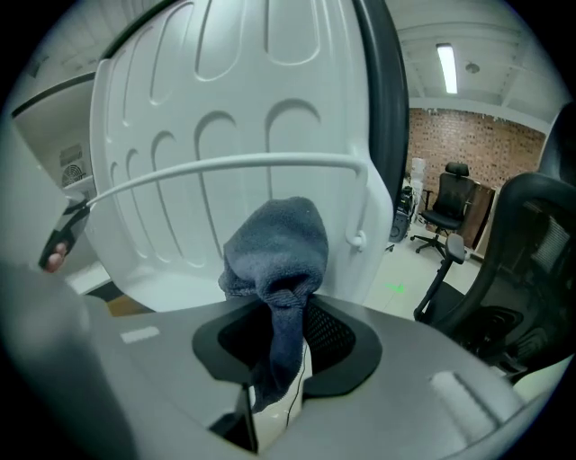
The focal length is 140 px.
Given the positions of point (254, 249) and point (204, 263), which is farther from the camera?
point (204, 263)

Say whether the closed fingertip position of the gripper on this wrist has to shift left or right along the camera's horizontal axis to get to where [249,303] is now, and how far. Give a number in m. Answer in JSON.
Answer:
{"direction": "left", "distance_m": 0.021}

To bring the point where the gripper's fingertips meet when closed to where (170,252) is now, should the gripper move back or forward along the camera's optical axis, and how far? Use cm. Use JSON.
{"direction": "forward", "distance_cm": 3.4}

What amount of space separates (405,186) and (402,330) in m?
2.384

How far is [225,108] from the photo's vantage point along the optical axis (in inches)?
2.95

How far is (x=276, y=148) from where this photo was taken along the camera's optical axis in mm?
88

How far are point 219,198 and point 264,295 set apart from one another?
8.6cm

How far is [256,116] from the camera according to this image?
78 millimetres

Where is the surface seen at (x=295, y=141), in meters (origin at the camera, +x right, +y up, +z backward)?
(0.002, 0.059, -0.085)

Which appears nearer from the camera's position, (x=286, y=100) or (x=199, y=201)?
(x=286, y=100)

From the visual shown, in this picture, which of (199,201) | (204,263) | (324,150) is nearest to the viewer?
(324,150)

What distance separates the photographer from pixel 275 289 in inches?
3.27

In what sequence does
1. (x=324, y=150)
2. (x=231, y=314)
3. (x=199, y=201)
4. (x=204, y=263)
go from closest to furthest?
(x=231, y=314) → (x=324, y=150) → (x=199, y=201) → (x=204, y=263)

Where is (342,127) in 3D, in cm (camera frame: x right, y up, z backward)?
(3.4, 6.8, -7.7)

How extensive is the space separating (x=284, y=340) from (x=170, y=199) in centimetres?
16.4

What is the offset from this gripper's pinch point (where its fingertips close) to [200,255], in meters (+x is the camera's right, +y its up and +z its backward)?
(-0.100, 0.020, -0.031)

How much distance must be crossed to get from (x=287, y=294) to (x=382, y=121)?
125mm

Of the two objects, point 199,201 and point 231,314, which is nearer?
point 231,314

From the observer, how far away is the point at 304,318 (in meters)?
0.094

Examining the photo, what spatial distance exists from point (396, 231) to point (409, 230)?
0.590 meters

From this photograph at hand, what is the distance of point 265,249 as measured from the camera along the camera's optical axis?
0.293 feet

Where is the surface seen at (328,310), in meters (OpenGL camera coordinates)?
(0.021, -0.051, -0.074)

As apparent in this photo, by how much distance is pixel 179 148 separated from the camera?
0.288 ft

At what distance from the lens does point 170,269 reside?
0.152 m

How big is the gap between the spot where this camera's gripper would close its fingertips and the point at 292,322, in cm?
2.8

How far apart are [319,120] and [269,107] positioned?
0.035 m

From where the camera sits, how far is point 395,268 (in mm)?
1383
